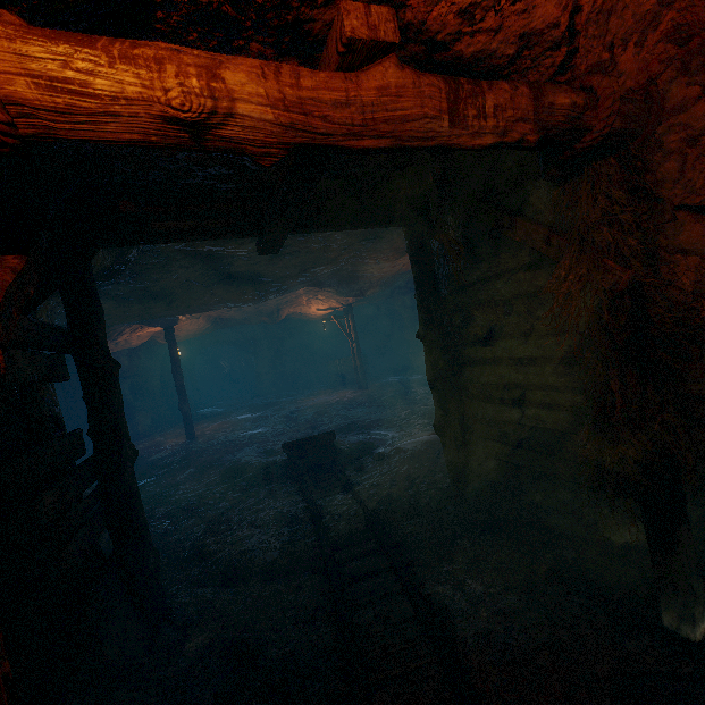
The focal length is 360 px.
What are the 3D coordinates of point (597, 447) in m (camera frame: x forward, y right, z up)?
(3.04, 2.05, -0.80)

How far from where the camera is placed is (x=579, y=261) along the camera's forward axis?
2.81m

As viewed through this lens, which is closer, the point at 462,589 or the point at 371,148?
the point at 371,148

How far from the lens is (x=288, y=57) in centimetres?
221

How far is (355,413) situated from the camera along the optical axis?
536 inches

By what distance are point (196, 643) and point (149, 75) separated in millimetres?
4616

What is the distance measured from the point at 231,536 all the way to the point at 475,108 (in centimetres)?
593

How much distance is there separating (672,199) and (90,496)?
535 cm

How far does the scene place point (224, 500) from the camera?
725 cm

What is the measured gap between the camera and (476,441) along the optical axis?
5123 mm

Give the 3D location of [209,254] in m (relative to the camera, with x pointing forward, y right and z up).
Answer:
(7.53, -2.97, 2.03)

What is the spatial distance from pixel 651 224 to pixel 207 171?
3.77 meters

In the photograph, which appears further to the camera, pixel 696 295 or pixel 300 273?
pixel 300 273

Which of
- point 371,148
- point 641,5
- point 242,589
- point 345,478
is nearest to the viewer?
point 371,148

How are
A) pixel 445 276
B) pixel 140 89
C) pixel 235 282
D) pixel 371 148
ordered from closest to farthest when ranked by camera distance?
pixel 140 89 → pixel 371 148 → pixel 445 276 → pixel 235 282

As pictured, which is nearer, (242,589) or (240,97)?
(240,97)

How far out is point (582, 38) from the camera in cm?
225

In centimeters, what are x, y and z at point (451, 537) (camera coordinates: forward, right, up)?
(463, 126, -235)

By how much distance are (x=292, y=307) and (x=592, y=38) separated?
17335 mm

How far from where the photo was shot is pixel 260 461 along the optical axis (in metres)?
9.22

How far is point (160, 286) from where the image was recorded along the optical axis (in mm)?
8517

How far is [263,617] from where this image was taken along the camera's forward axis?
381cm

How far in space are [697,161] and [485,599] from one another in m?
3.96
